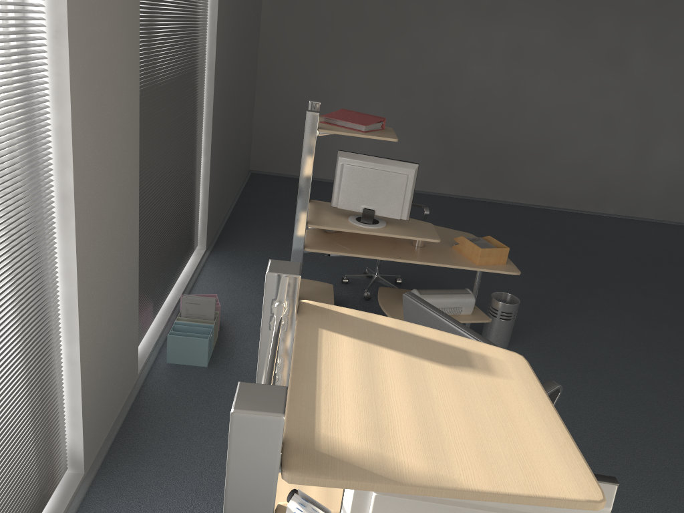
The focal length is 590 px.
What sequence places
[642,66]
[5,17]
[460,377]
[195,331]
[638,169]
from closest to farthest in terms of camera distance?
1. [460,377]
2. [5,17]
3. [195,331]
4. [642,66]
5. [638,169]

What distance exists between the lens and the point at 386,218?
396 cm

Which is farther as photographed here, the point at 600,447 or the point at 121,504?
the point at 600,447

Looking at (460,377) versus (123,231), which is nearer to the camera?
(460,377)

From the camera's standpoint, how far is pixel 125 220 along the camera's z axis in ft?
9.25

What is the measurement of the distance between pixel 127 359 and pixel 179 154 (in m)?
1.57

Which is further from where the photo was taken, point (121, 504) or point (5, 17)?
point (121, 504)

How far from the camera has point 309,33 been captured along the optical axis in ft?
24.6

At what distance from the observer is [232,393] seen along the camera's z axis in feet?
11.2

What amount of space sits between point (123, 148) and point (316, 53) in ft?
17.7

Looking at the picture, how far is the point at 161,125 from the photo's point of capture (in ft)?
11.6

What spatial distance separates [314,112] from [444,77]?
191 inches

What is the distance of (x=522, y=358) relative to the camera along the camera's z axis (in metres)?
1.21

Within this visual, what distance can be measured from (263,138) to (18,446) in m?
6.30

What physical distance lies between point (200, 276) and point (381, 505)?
3.91 meters

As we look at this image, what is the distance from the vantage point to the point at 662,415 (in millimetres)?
3794

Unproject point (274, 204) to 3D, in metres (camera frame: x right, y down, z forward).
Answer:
(-0.79, -0.61, 6.92)

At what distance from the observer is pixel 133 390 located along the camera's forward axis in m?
3.28

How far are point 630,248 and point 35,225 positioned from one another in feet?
22.4

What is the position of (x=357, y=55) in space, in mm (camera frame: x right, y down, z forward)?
(193, -2587, 7609)

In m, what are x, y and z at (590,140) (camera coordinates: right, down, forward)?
(3.39, -1.58, 8.07)

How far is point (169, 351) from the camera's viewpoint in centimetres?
359

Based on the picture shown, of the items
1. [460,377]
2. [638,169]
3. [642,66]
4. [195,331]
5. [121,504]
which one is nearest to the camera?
[460,377]
